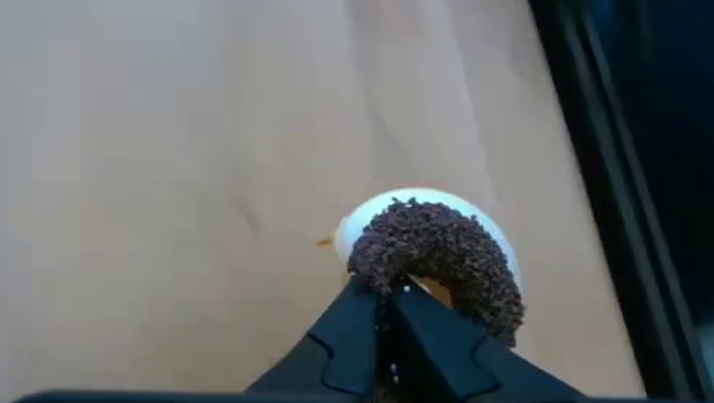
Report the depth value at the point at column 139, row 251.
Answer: About 13.8 cm
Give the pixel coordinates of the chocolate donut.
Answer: column 437, row 263
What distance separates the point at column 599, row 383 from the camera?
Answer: About 18.4 cm
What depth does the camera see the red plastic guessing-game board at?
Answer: The camera can't see the red plastic guessing-game board from here.
